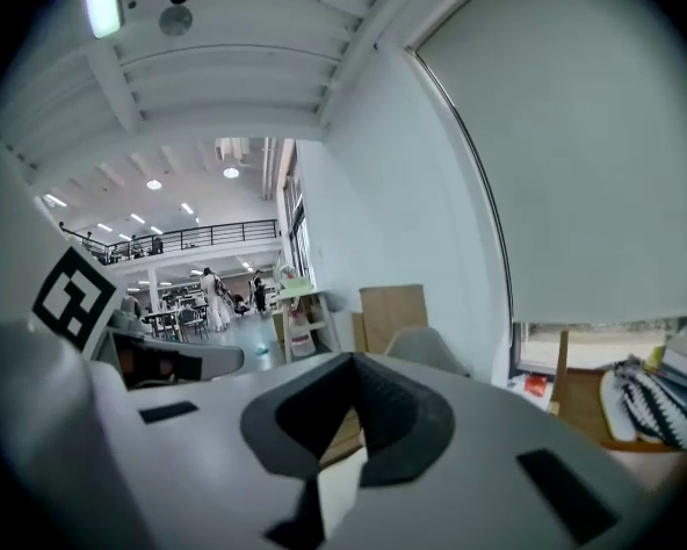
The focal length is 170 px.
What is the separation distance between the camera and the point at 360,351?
5.077 ft

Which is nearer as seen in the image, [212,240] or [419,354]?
[419,354]

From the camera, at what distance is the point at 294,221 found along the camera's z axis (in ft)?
14.798

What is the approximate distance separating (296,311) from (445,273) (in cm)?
184.8

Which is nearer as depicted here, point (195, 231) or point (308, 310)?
point (308, 310)

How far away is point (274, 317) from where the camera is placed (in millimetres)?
2338

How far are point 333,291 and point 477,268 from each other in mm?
1655

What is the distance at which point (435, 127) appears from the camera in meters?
0.589

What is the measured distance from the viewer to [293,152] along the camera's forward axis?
406.7 cm

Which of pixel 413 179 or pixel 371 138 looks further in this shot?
pixel 371 138

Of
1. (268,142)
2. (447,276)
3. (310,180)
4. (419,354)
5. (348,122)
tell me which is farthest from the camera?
(268,142)

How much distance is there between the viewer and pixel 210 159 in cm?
409.0

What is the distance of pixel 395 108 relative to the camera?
756mm

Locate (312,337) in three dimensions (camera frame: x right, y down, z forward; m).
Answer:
(-0.449, 0.903, 2.466)

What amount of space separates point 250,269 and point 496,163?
23.716 ft

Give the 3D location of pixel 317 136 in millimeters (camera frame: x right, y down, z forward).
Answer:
(-297, -1493, 1579)

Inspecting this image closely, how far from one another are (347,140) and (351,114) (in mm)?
233

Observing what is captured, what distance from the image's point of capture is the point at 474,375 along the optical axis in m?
0.638

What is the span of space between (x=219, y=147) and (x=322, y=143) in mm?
4104

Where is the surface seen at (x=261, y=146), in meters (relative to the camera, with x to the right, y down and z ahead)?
(-2.341, -3.574, 4.010)

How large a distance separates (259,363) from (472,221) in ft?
7.881

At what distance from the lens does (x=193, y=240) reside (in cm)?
525.3

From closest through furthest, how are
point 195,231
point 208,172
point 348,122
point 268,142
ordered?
1. point 348,122
2. point 268,142
3. point 208,172
4. point 195,231
